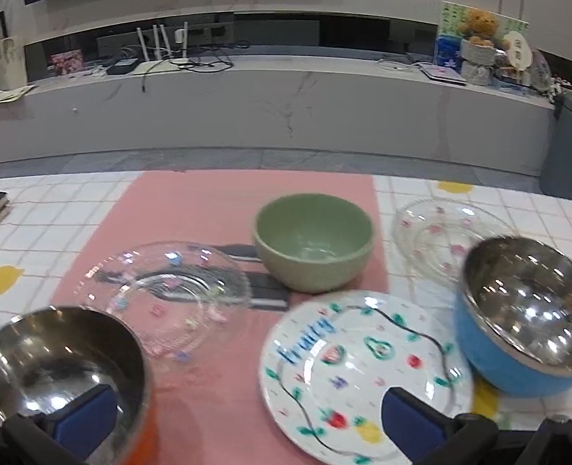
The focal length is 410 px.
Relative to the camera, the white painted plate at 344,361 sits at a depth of 27.3 cm.
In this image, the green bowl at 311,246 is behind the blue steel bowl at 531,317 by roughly 9.6 cm.
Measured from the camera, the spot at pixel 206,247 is 35.8 cm away.
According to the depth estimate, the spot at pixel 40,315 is 21.8 cm from the camera.
